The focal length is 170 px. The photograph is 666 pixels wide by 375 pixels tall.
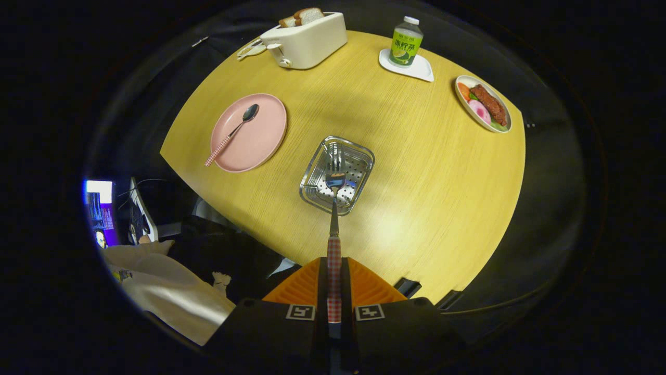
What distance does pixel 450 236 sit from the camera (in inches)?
10.93

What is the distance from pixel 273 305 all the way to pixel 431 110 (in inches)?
16.83

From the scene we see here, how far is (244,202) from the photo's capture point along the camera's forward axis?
1.063 ft

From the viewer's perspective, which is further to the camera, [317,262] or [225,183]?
[225,183]

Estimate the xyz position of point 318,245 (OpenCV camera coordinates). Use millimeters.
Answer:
(-37, 110, 309)

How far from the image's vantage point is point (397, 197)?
29.0cm

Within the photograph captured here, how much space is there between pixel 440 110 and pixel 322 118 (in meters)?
0.27

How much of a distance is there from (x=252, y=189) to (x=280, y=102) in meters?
0.22

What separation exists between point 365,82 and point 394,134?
6.62 inches

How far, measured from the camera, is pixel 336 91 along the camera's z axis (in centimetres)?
30.8

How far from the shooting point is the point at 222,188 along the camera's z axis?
33.1cm

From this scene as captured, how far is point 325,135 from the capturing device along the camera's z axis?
1.011ft

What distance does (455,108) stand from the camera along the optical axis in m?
0.28

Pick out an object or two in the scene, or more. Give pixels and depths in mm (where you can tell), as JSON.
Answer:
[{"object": "pink plate", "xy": [263, 140], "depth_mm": 315}, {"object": "table", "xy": [426, 172], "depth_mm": 286}, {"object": "fork", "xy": [334, 219]}, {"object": "wire cutlery holder", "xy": [364, 156]}, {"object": "spoon", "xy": [232, 133], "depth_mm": 315}, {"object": "toaster", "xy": [307, 41]}]

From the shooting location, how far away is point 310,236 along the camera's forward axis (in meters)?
0.31

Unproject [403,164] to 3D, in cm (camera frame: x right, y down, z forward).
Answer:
(11.9, -6.3, 29.0)

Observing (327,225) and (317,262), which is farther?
(327,225)
